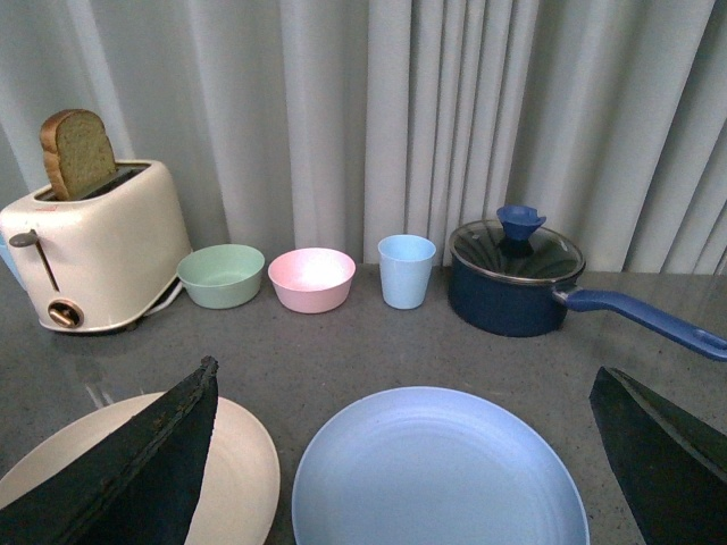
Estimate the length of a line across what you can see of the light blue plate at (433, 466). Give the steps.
Actual size ≈ 22.0 cm
Edge pixels: (299, 466), (563, 466)
Size in pixels = 563 - 299 = 264 px
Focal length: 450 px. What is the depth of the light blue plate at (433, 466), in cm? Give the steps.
Distance from the camera = focal length * actual size / size in pixels = 450 * 22.0 / 264 = 37.5 cm
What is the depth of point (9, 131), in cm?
61.7
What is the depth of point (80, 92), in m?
0.64
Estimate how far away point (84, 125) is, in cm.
54.3
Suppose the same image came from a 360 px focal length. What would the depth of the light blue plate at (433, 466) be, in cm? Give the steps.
Distance from the camera = focal length * actual size / size in pixels = 360 * 22.0 / 264 = 30.0 cm
